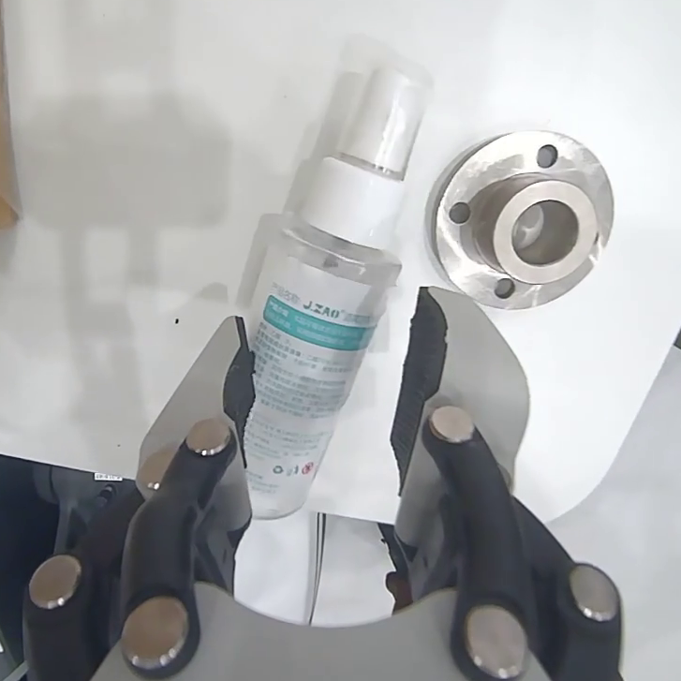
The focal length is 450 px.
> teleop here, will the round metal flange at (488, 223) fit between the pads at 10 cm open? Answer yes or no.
yes
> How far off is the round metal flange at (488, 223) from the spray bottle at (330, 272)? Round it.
roughly 5 cm
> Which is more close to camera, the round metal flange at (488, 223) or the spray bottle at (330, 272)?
the spray bottle
